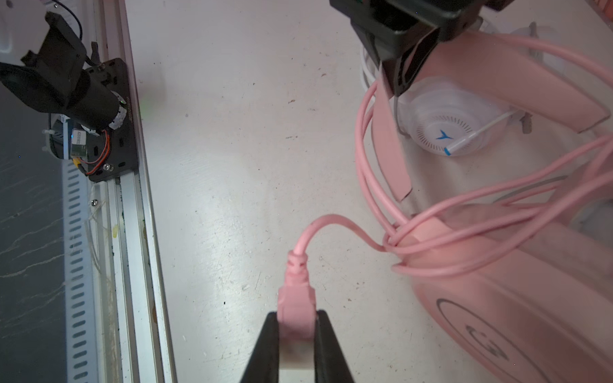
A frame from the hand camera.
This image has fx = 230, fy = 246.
For the spot at (x=174, y=181) versus the spot at (x=335, y=291), closer to the camera is the spot at (x=335, y=291).
As far as I can tell, the spot at (x=148, y=77) is 37.7 cm from the camera.
The picture puts the spot at (x=81, y=349) at a depth of 27.3 cm.
Looking through the camera, the spot at (x=218, y=296) is about 28.3 cm away.
From the viewpoint of this photo, the spot at (x=514, y=40) is 16.5 cm away.
Measured from the camera, the spot at (x=59, y=34) is 24.2 cm away.
The Euclidean distance from the spot at (x=174, y=181) to the spot at (x=148, y=77) measures 19.0 cm.
Taking depth into account, the spot at (x=514, y=40) and the spot at (x=59, y=34) are 42.8 cm apart.
